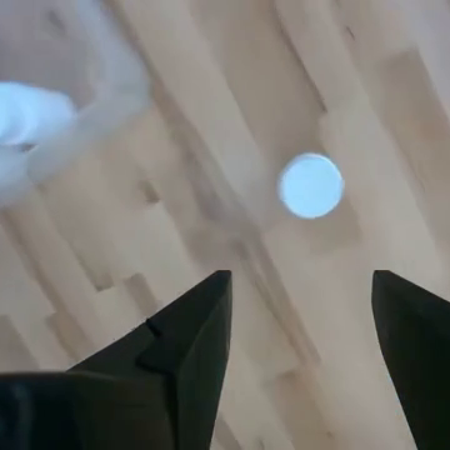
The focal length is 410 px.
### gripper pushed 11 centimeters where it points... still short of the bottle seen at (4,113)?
Yep

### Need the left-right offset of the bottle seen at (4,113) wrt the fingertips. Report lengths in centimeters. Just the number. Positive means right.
-17.5

